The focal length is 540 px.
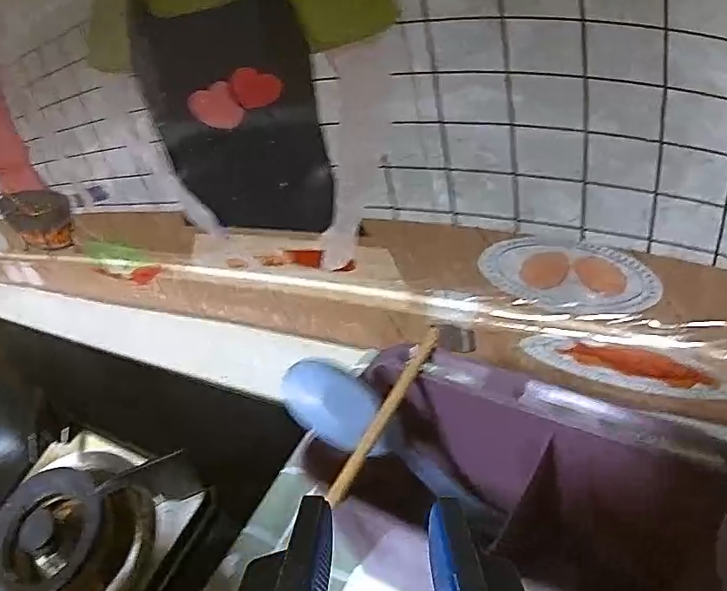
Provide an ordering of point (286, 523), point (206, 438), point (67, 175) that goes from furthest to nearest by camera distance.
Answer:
point (67, 175) > point (206, 438) > point (286, 523)

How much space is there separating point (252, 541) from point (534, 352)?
0.222m

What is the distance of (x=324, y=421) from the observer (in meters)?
0.229

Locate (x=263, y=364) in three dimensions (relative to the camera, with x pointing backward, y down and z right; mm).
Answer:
(-444, 57, -85)

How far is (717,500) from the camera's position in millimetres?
174

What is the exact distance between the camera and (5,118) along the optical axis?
48.3 cm

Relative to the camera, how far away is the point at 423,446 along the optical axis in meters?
0.258

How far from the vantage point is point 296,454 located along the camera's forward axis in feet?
1.131

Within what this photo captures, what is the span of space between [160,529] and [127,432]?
11.5cm

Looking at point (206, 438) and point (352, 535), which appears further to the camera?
point (206, 438)

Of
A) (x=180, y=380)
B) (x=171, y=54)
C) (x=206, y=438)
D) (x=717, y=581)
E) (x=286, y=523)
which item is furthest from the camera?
(x=180, y=380)

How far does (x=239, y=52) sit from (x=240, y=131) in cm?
6.2

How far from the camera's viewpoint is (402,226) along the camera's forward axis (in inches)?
13.94

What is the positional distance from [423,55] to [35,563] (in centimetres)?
40.7

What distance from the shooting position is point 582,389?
1.121 ft

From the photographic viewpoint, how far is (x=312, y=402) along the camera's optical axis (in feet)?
0.763

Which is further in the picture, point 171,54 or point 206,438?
point 206,438

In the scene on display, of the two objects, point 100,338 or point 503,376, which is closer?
point 503,376

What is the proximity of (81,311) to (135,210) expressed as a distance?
0.201 m

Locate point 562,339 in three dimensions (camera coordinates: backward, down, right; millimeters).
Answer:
(-335, 27, 131)

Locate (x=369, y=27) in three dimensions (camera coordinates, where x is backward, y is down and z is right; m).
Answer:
(-0.273, -0.151, 0.002)

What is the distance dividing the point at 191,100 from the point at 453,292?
0.237m

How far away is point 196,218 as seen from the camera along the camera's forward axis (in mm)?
448
